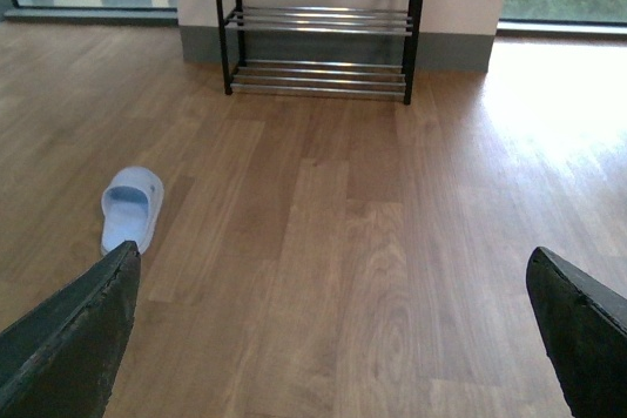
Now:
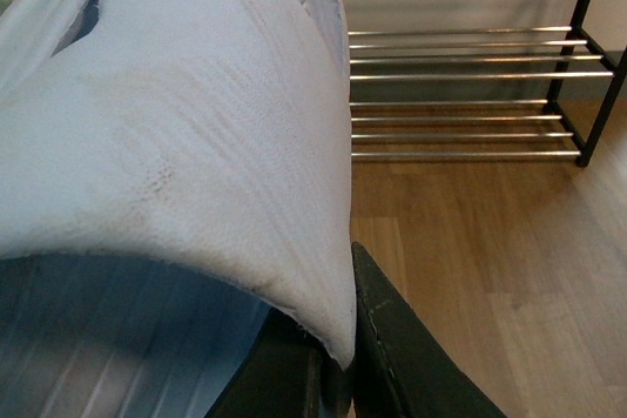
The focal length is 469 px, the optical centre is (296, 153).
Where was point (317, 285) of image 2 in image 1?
moved
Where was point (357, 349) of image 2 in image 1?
on the gripper
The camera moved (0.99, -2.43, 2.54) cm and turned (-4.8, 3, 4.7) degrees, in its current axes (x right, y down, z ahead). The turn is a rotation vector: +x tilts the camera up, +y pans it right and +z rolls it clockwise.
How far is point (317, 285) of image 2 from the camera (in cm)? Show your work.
Match in image 1: it moved, so can't triangulate
Depth by eye ≈ 6.8 cm
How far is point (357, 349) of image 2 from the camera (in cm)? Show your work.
Match in image 1: it moves with the camera, so can't triangulate
Depth by eye ≈ 7.0 cm
